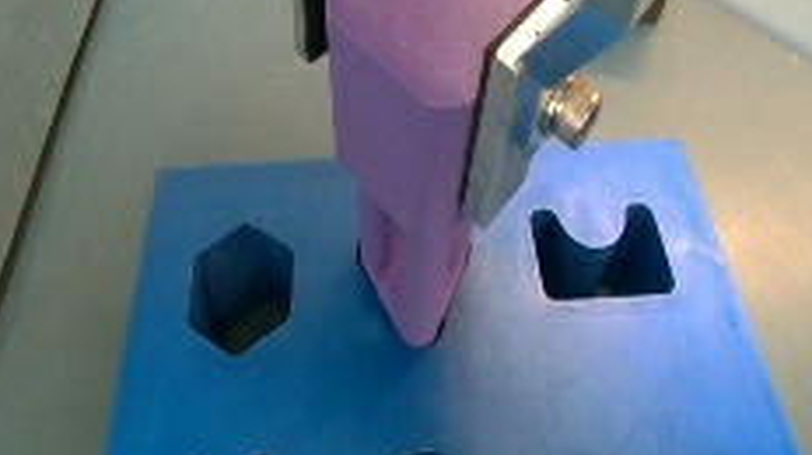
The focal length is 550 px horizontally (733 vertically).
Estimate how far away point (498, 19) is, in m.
0.13
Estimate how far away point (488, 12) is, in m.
0.13
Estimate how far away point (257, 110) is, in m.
0.32
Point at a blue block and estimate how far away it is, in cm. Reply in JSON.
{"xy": [593, 404], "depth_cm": 19.0}
